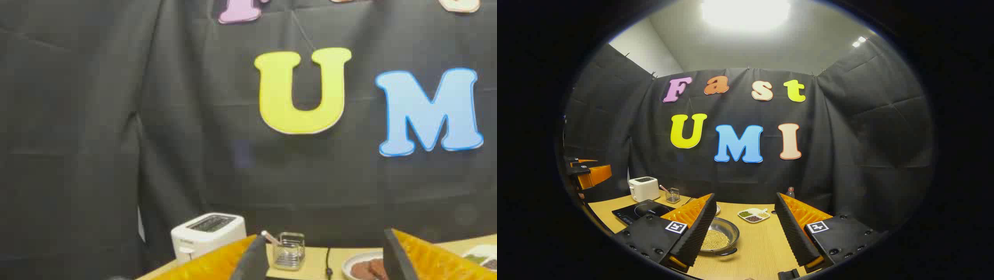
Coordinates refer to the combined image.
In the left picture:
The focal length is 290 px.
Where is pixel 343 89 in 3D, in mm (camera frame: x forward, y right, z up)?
(940, 332, 200)

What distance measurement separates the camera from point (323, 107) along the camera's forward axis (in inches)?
37.91

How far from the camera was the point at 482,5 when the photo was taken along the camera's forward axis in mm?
730

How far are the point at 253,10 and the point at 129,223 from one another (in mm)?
1150

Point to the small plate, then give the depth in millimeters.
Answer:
(366, 269), 696 millimeters

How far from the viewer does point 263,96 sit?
104.7 cm

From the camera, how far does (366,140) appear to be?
912 millimetres

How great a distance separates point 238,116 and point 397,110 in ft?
1.922

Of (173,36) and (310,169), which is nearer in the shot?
(310,169)

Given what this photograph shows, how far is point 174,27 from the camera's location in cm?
121.5

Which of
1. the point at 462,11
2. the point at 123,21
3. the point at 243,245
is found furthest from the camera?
the point at 123,21

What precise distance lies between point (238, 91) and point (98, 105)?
1.915ft

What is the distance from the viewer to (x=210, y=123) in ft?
3.647

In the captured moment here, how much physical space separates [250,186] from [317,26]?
2.442 ft

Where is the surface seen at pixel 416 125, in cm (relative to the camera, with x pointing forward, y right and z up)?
(84.4, 56.6, 4.5)

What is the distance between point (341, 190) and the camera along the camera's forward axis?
945mm

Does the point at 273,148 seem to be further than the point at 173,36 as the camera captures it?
No
